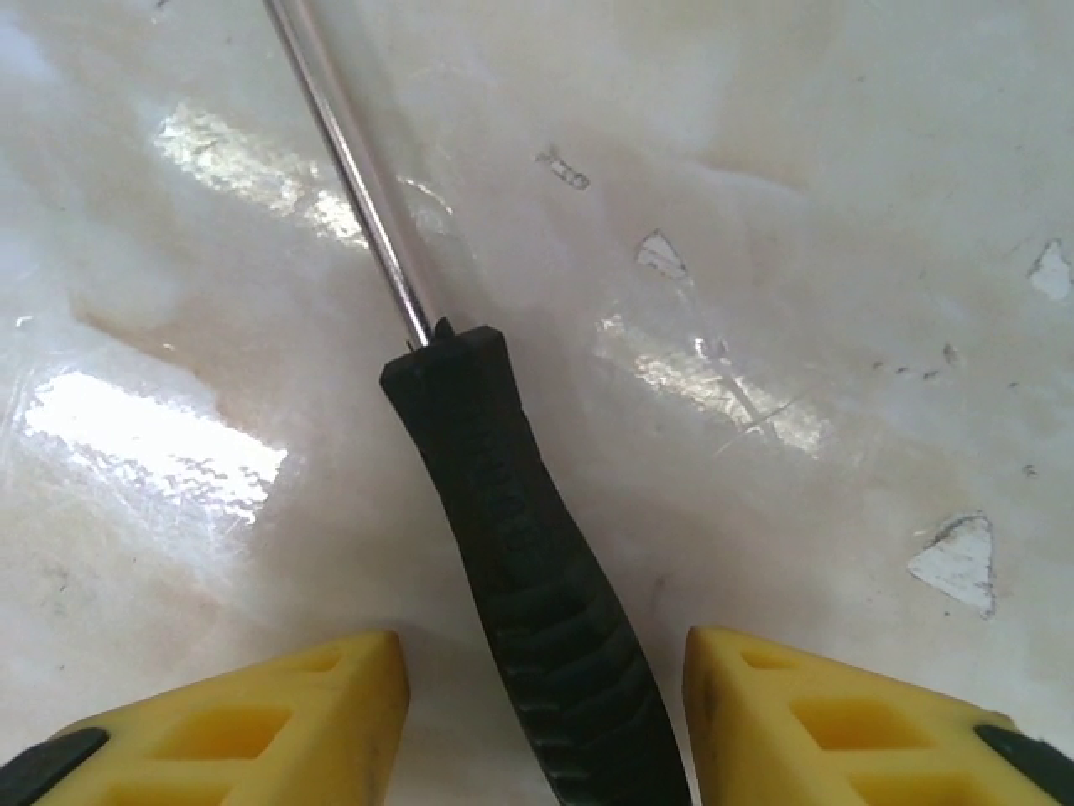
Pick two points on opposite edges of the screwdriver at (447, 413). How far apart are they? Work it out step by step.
Actual span ≈ 1.4 cm
Endpoints: (408, 430), (515, 386)
Span in the image = √((515 - 408)² + (430 - 386)²) = 116 px
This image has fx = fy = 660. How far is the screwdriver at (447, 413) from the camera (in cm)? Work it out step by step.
Depth = focal length · actual span / span in the image = 660 · 1.4 / 116 = 8.0 cm
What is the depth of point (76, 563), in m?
0.088
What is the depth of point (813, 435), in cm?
9.2
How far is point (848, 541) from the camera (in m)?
0.096
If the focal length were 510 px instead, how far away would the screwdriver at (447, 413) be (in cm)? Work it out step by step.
Depth = focal length · actual span / span in the image = 510 · 1.4 / 116 = 6.2 cm
